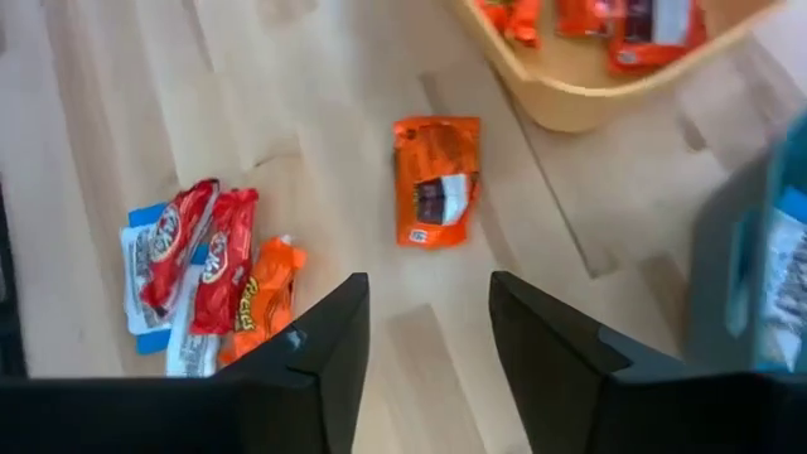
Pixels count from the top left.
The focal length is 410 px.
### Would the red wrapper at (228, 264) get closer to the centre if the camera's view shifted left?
Yes.

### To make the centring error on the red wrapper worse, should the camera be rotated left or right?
Right.

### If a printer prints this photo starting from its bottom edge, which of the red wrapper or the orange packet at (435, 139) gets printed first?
The red wrapper.

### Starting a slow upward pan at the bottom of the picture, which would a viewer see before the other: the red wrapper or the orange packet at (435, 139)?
The red wrapper.

